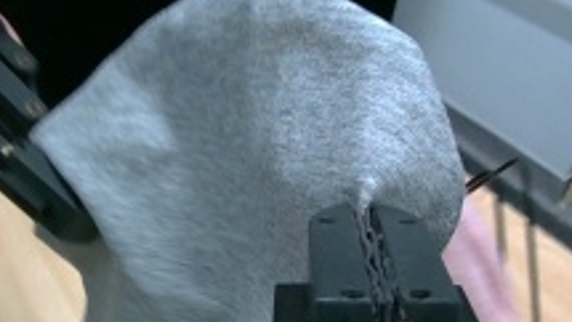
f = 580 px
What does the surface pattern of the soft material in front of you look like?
Mottled, heathered grey
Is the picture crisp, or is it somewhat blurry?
Somewhat blurry
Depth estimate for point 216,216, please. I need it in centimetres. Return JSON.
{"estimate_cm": 16.8}
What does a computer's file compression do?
It reduces the amount of storage space that data takes up.
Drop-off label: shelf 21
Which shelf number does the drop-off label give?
The label gives shelf 21.
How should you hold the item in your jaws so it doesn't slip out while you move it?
Pinch it firmly and move slowly
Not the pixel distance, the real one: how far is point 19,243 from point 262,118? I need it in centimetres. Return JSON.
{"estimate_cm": 40.1}
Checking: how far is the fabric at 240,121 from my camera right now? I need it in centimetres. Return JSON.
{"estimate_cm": 16.5}
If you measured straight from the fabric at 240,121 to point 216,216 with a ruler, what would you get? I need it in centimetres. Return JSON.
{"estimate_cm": 2.8}
